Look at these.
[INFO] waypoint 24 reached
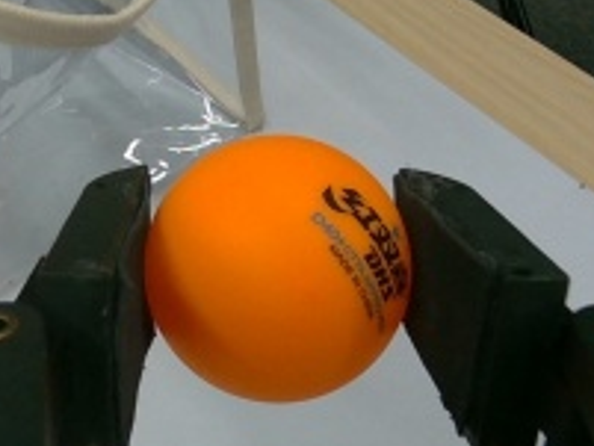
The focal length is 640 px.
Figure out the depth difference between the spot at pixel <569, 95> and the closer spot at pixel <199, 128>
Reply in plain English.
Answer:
6.9 cm more distance.
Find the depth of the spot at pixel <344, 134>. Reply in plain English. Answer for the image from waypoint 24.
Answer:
34.5 cm.
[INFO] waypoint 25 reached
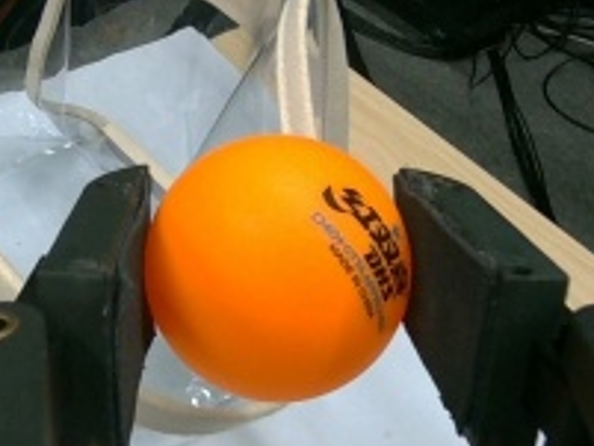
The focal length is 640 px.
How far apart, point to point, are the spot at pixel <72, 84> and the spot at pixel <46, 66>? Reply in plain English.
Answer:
Close to 9.6 cm.
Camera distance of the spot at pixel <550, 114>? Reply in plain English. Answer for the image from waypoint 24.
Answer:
I'd estimate 39.6 cm.
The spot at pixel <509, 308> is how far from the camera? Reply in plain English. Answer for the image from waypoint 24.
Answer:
I'd estimate 7.2 cm.
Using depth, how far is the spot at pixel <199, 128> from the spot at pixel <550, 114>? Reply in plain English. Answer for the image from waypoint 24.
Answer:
About 21.0 cm.
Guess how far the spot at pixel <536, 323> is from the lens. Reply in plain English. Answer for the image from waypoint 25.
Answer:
It's 7.4 cm away.
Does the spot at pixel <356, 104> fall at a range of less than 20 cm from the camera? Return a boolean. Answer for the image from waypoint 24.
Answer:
false
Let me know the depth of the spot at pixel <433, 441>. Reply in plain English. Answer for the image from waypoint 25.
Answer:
Its depth is about 32.3 cm.
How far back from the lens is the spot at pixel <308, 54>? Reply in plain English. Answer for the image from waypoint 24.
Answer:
I'd say 37.5 cm.
